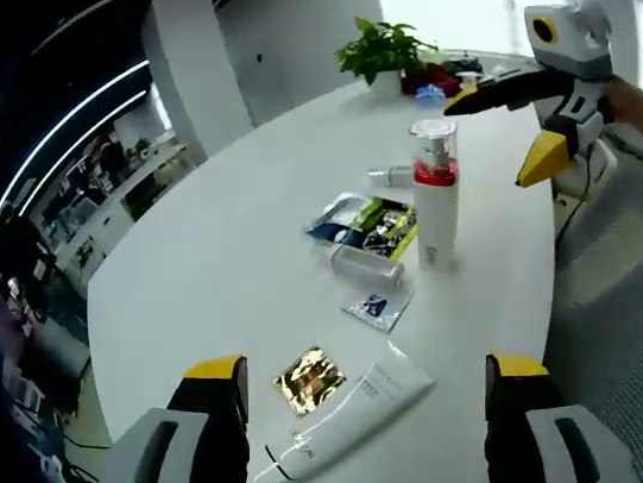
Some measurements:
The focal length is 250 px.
What is the true 3D distance from the white pump bottle seen at (435, 202) to the white tube seen at (346, 416)? In mm, please.
Answer: Around 202mm
Which of these is closer to the viewer: the white pump bottle seen at (435, 202) or the potted plant seen at (388, 48)?
Answer: The white pump bottle
Can you tell how far the dark green packet seen at (364, 223) is from the camera? In mm, please.
Answer: Around 360mm
How far away from the viewer does the small blue sachet seen at (372, 307) sit? In mm, please.
Answer: Around 260mm
